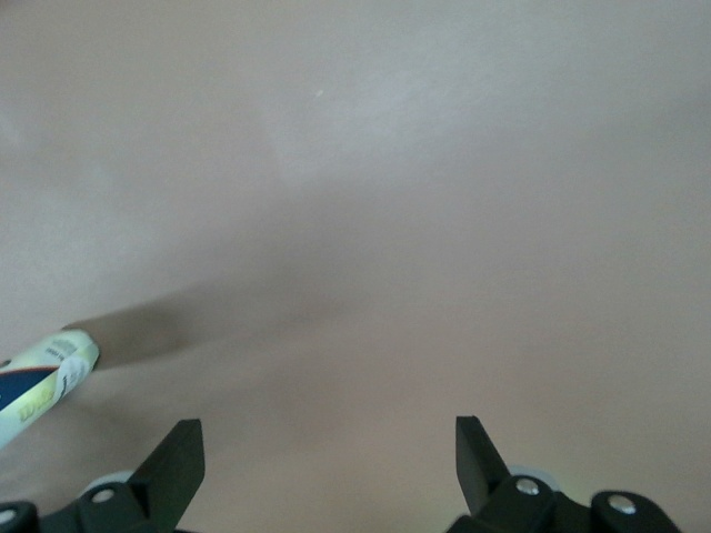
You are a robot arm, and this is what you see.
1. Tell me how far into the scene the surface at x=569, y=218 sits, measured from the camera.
roughly 55.9 centimetres
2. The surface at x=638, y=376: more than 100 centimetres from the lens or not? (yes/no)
no
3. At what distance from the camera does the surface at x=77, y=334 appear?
roughly 56.0 centimetres
